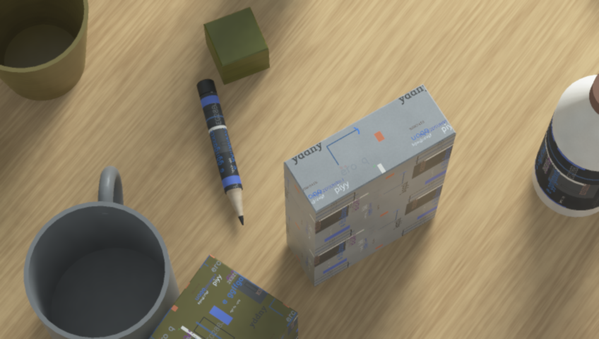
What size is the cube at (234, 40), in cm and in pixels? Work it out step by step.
True span ≈ 4.6 cm
Edges: (225, 15), (248, 75)
Apparent span = sqrt((248 - 225)^2 + (75 - 15)^2) = 64 px
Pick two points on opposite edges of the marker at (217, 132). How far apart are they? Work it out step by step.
True span ≈ 10.9 cm
Edges: (204, 79), (242, 224)
Apparent span = sqrt((242 - 204)^2 + (224 - 79)^2) = 150 px
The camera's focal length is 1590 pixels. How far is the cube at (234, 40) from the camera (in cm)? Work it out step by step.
Depth = focal length * true span / apparent span = 1590 * 4.6 / 64 = 114.3 cm
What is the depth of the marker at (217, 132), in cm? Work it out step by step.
Depth = focal length * true span / apparent span = 1590 * 10.9 / 150 = 115.5 cm
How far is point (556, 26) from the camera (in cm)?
114.5
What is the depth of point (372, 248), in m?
1.077
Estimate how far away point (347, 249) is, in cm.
104.0
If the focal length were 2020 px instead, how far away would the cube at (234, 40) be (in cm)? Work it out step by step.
Depth = focal length * true span / apparent span = 2020 * 4.6 / 64 = 145.2 cm
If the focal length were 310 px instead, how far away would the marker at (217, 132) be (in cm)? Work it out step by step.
Depth = focal length * true span / apparent span = 310 * 10.9 / 150 = 22.5 cm
